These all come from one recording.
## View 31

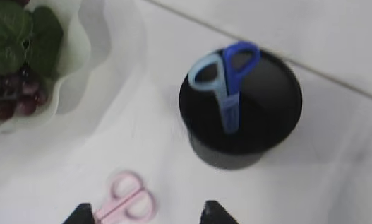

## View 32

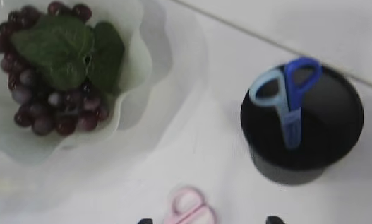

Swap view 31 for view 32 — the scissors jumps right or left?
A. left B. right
B
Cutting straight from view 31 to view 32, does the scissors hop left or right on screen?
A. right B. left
A
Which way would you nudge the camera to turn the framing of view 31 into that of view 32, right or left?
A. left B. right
A
